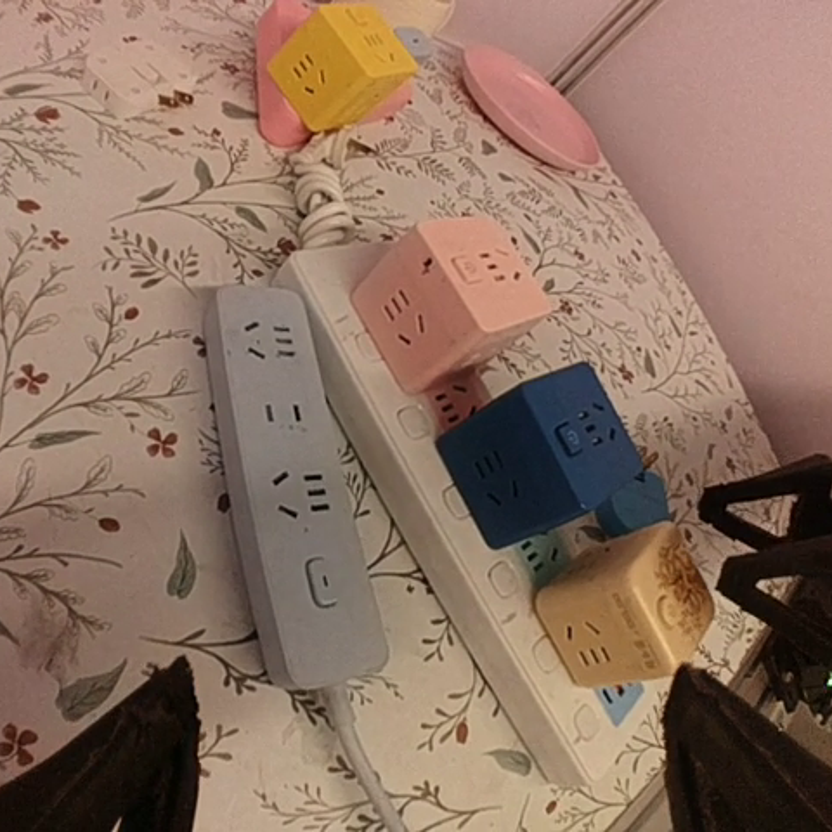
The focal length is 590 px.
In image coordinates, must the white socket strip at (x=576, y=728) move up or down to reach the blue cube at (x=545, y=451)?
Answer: up
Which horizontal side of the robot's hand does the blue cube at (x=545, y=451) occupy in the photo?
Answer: right
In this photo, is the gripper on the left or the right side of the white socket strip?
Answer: left
